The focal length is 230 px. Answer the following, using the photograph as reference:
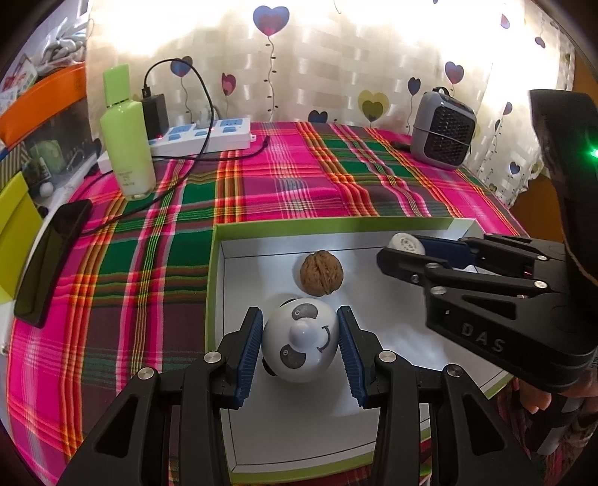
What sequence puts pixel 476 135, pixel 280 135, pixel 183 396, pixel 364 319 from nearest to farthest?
pixel 183 396 → pixel 364 319 → pixel 280 135 → pixel 476 135

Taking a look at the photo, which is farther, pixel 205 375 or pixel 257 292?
pixel 257 292

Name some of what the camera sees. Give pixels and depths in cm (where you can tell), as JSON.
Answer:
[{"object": "walnut", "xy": [321, 273], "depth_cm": 14.2}, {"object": "white box", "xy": [221, 284]}, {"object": "panda figurine", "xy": [299, 346], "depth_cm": 9.9}]

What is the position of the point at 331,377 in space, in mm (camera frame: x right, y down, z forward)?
(19, 73, 121)

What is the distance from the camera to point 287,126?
36.2 centimetres

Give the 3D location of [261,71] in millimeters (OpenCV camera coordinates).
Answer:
(-68, -331, 316)

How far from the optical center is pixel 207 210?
0.660 feet

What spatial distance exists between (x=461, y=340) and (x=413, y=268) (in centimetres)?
5.8

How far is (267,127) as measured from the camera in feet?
1.161

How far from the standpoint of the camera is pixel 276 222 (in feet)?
0.490

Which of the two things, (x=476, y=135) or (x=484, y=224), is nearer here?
(x=484, y=224)

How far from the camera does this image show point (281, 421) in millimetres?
102

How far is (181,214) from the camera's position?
19.6 cm

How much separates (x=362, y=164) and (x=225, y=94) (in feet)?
0.949

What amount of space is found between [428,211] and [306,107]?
30.8 cm

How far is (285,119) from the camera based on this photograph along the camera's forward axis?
1.297 feet

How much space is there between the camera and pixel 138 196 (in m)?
0.206

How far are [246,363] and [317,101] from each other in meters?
0.460
